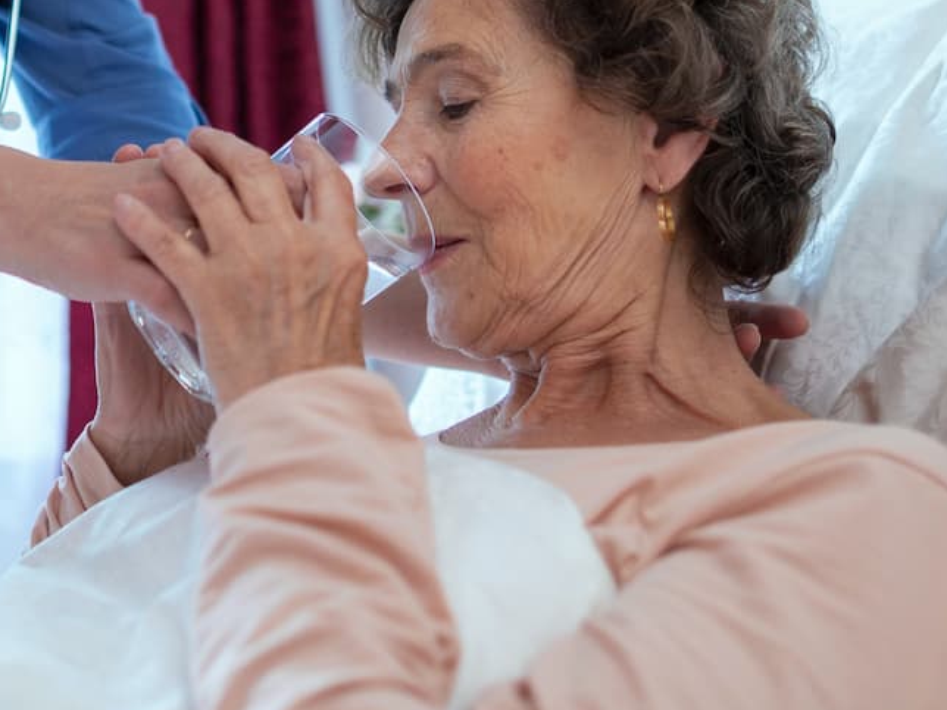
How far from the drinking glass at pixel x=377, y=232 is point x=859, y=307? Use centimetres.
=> It comes to 24.6 cm.
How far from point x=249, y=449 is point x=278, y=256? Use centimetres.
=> It comes to 9.2 cm.
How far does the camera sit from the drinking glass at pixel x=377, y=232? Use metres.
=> The drinking glass at pixel x=377, y=232 sits about 0.981 m away.
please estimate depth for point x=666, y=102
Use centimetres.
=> It's 104.8 cm away.
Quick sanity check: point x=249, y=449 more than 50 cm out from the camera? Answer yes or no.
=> Yes
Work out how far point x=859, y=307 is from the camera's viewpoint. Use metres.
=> I'd estimate 1.016 m.
